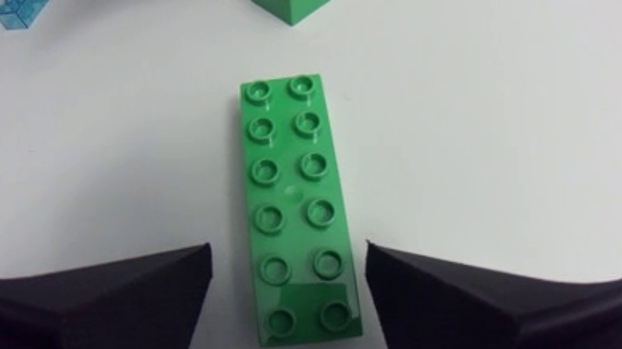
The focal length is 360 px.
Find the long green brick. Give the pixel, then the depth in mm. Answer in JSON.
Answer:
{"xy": [300, 202], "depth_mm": 117}

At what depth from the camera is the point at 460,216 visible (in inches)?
5.29

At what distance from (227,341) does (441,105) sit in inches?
5.19

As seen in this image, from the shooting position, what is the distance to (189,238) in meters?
0.133

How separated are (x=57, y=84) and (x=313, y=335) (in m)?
0.186

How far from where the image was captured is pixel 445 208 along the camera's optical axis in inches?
5.35

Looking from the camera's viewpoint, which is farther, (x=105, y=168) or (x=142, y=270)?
(x=105, y=168)

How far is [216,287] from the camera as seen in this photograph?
12.6 centimetres

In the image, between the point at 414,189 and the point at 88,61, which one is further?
the point at 88,61

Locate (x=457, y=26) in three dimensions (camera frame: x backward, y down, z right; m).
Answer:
(-0.172, -0.079, 0.080)

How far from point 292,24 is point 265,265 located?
0.398 feet

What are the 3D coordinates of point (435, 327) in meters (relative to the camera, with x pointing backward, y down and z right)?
(-0.077, 0.036, 0.030)

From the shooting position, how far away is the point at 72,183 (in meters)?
0.142

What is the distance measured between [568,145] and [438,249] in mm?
91

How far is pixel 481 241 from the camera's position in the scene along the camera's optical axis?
0.428 ft

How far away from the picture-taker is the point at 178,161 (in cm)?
14.5

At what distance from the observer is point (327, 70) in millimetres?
161

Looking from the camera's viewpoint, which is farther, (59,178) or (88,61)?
(88,61)
